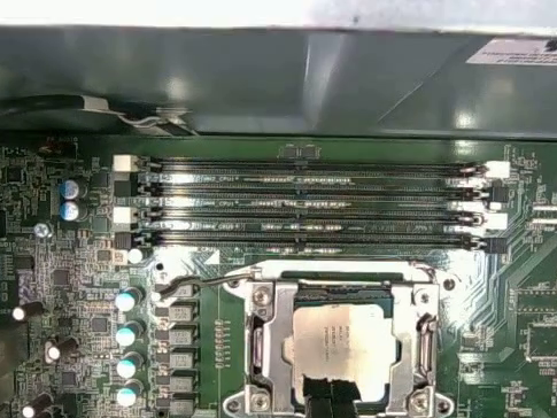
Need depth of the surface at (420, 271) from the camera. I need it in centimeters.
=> 19.6 centimeters
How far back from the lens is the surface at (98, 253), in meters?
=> 0.202 meters
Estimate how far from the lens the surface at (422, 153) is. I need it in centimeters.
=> 19.4 centimeters
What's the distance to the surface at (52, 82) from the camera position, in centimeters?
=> 13.4 centimeters
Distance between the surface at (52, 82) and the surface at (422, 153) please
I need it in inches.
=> 5.5 inches
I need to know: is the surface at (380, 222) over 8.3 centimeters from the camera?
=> Yes
